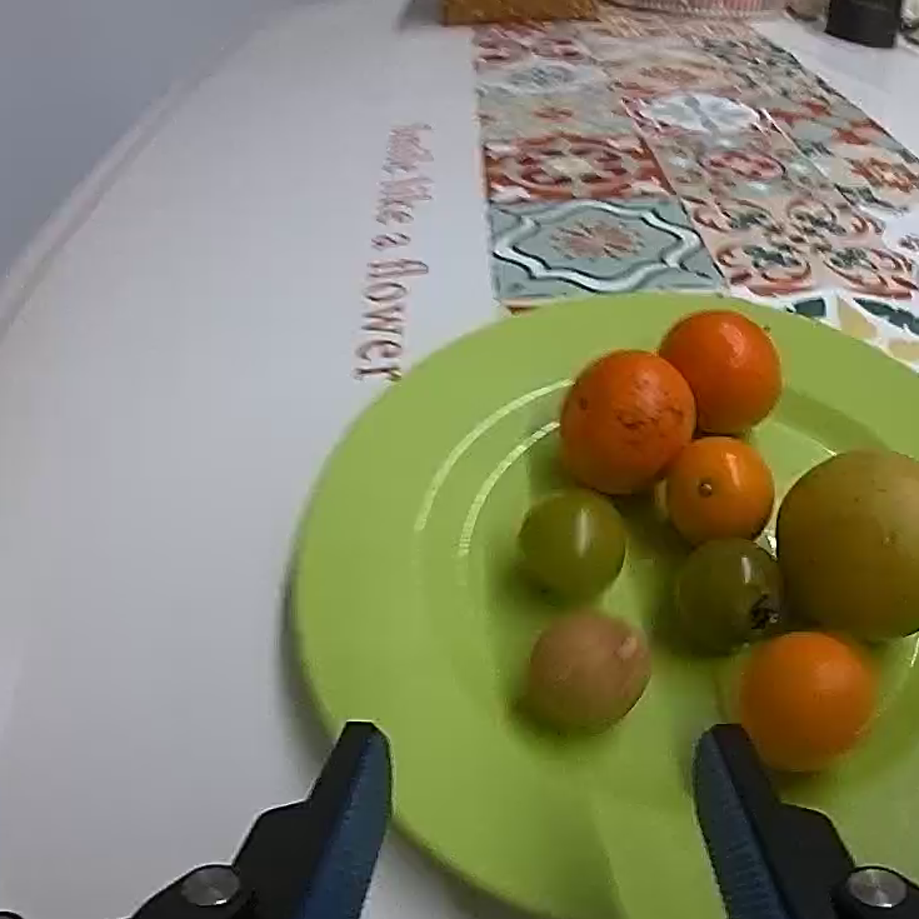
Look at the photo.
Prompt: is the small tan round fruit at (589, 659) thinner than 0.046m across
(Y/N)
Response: Y

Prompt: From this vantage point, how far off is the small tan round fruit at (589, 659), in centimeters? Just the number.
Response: 16.8

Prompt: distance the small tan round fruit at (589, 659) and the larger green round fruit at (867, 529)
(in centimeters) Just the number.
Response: 7.2

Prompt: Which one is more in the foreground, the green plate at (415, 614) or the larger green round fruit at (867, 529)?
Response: larger green round fruit

